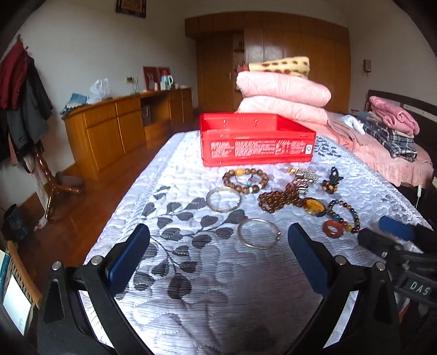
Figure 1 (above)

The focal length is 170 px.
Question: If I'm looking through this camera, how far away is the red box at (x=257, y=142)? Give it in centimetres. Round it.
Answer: 30

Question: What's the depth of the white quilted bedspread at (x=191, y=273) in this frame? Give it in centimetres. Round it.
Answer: 14

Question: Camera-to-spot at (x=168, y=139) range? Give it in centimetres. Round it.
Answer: 207

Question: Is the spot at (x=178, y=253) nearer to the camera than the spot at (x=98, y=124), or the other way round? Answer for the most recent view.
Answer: spot at (x=178, y=253)

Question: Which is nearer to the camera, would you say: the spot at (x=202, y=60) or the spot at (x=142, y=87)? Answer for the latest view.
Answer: spot at (x=142, y=87)

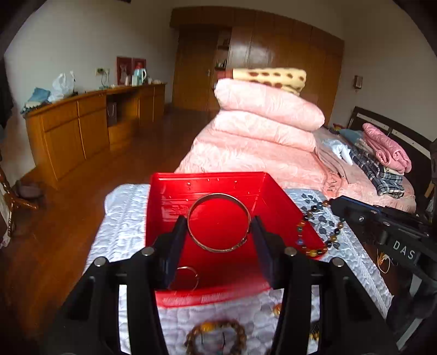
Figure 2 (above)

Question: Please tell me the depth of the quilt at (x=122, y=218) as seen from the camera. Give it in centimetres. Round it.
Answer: 28

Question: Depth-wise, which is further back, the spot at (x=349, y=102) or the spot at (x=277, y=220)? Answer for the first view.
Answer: spot at (x=349, y=102)

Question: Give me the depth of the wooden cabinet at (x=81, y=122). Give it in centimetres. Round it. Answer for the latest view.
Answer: 102

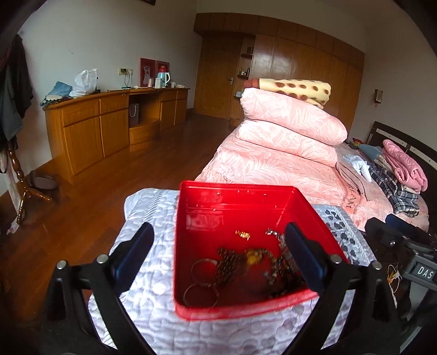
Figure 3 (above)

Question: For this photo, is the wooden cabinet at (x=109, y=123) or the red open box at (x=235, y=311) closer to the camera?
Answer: red open box

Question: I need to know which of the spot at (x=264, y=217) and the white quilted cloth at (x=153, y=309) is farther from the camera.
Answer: spot at (x=264, y=217)

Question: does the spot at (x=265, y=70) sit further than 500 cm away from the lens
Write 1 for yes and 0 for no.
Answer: 0

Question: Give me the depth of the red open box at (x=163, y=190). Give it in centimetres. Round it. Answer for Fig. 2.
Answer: 33

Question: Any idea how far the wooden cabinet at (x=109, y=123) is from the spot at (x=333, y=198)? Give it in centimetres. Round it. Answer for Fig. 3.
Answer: 177

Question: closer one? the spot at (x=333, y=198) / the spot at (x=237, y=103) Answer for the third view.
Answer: spot at (x=333, y=198)

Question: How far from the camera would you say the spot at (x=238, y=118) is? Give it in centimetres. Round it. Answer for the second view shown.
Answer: 88

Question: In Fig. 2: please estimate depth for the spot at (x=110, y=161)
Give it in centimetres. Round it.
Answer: 139

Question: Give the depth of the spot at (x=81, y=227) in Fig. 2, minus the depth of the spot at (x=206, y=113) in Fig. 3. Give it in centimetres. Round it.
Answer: -310

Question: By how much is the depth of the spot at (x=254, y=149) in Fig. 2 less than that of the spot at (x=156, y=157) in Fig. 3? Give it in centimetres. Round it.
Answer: 83

